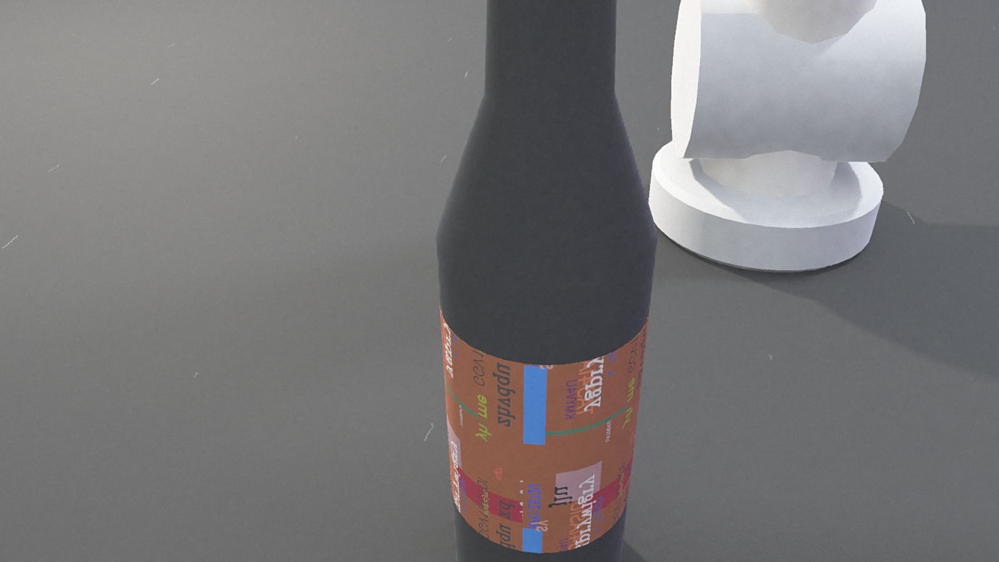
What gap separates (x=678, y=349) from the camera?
1.302ft

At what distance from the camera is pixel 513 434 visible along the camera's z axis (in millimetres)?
225

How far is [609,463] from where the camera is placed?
0.239 m

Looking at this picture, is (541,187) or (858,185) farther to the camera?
(858,185)

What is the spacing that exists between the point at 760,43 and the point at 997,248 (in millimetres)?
199

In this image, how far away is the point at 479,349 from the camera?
214mm

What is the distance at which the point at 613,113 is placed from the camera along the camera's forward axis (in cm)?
19.4

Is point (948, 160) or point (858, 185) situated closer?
point (858, 185)

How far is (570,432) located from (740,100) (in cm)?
25.2

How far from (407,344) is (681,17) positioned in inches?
9.76

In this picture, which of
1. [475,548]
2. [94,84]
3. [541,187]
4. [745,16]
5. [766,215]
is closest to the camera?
[541,187]

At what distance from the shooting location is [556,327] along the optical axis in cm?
20.3

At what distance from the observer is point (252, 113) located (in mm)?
654

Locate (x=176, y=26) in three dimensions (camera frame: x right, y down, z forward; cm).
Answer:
(-34.0, -26.9, 85.6)

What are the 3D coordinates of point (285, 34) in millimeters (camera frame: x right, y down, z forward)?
(-218, -251, 827)

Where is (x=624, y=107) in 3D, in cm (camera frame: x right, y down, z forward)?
(10.0, -14.0, 65.6)

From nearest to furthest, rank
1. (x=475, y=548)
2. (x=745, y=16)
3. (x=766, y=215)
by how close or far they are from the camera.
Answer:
(x=475, y=548), (x=745, y=16), (x=766, y=215)

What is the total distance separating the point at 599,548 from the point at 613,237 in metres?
0.114

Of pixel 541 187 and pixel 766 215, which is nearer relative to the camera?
pixel 541 187

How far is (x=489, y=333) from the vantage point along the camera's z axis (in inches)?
8.22

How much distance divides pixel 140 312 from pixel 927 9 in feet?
2.785

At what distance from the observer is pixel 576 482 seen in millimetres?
235

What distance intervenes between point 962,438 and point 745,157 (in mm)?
180
